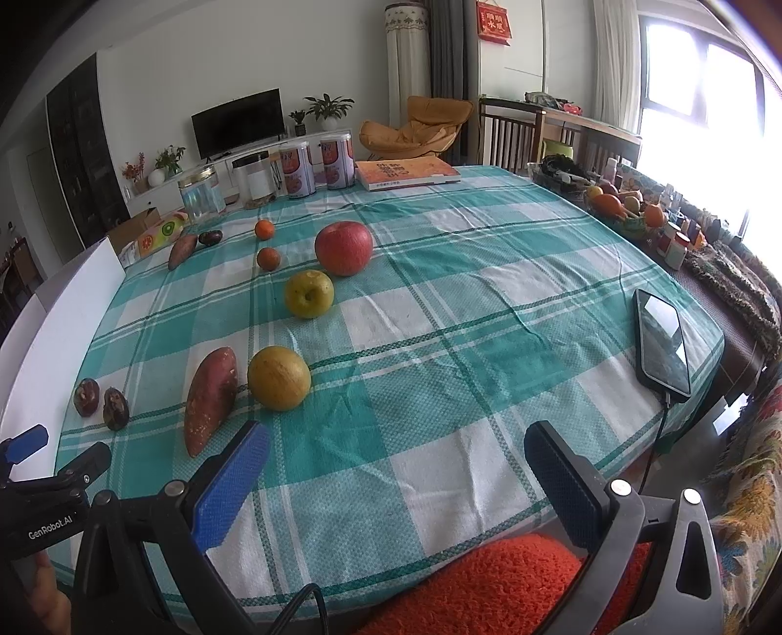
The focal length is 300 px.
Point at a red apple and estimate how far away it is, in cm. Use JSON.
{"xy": [343, 245], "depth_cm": 31.1}
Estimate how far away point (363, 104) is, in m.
2.25
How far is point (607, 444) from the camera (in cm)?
18.2
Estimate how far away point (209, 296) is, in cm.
33.9
